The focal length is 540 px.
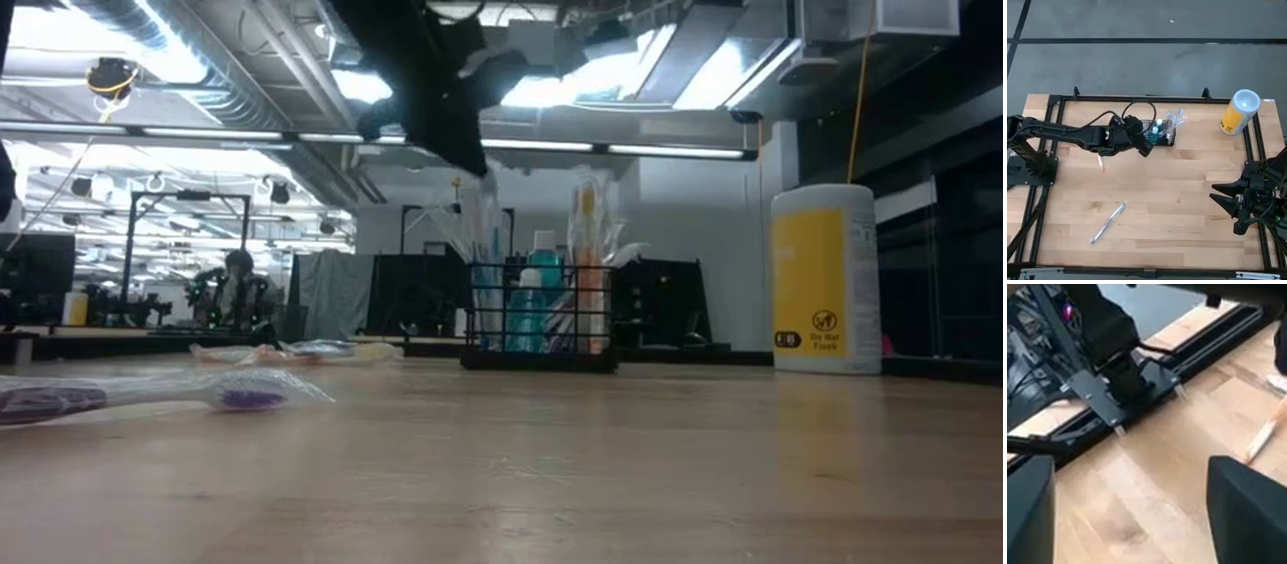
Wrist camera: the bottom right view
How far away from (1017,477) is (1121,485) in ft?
1.979

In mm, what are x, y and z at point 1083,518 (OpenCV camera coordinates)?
(-81, 117, 668)

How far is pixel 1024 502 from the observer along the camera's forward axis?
0.081 meters

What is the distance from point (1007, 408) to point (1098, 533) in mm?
2086

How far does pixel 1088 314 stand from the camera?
2.314 ft

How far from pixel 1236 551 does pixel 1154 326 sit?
300.9 cm

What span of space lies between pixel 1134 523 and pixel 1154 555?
5.9cm

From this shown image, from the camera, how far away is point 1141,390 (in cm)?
79.4

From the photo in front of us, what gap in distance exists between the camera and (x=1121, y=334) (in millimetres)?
739

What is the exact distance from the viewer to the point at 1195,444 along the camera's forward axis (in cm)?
69.2

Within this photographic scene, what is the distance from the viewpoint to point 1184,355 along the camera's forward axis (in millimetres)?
844

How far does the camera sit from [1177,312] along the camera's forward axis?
3051mm

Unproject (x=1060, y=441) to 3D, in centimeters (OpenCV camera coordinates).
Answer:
(-12.6, 2.4, 76.5)

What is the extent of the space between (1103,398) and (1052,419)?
4.40 inches

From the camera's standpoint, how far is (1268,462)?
614 mm

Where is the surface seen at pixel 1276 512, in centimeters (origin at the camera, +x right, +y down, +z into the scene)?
(1.9, 1.3, 8.2)

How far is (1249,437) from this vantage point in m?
0.661
